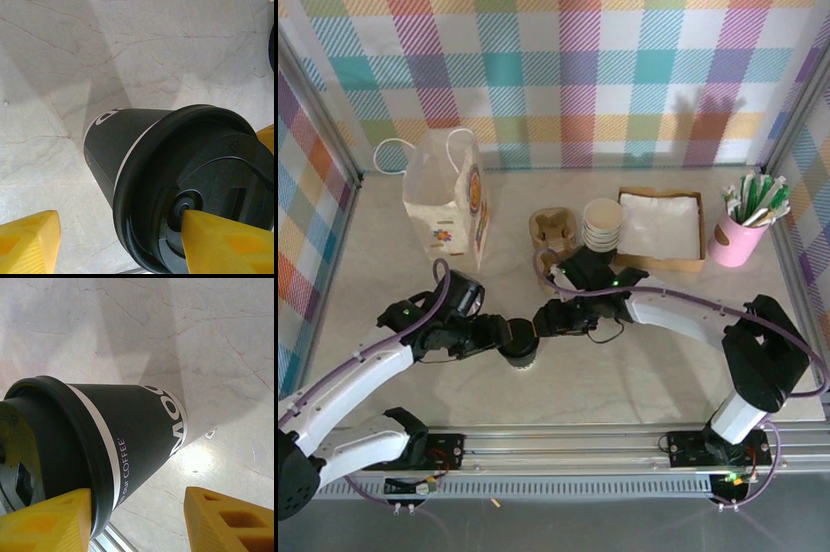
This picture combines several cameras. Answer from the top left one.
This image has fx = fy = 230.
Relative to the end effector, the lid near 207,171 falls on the right.
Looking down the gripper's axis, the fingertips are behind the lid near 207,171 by 0.009 meters.
